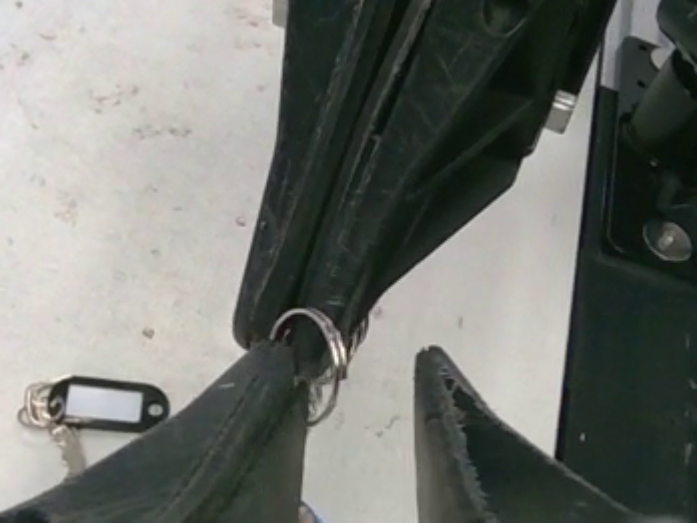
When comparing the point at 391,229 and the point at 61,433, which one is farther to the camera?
the point at 61,433

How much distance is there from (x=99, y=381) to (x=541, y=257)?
0.785 feet

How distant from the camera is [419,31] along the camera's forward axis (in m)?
0.163

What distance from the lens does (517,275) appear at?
0.458 metres

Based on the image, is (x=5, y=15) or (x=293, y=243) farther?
(x=5, y=15)

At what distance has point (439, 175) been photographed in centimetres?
17.6

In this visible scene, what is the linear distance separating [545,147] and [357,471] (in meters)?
0.246

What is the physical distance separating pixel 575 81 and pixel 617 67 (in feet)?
1.328

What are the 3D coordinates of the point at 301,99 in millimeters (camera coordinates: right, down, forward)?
(-9, -30, 164)

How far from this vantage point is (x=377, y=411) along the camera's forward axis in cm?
39.3

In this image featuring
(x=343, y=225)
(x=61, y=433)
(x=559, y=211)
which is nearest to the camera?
(x=343, y=225)

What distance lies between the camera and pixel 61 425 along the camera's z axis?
355 millimetres

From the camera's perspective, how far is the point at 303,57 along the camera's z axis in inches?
6.40

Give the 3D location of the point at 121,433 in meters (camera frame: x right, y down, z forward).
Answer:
(-0.093, 0.071, 0.360)

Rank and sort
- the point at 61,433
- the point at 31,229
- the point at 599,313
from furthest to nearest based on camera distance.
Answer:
the point at 599,313
the point at 31,229
the point at 61,433

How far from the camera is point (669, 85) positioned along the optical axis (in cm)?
49.0

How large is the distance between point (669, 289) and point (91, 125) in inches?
12.71

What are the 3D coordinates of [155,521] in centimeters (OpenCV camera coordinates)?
(-1.6, 2.2, 7.4)

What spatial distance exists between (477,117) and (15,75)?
34.5cm

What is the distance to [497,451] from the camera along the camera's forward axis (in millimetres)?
94

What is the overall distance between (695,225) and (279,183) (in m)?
0.402

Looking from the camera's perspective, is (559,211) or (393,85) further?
(559,211)

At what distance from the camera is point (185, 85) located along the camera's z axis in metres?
0.481
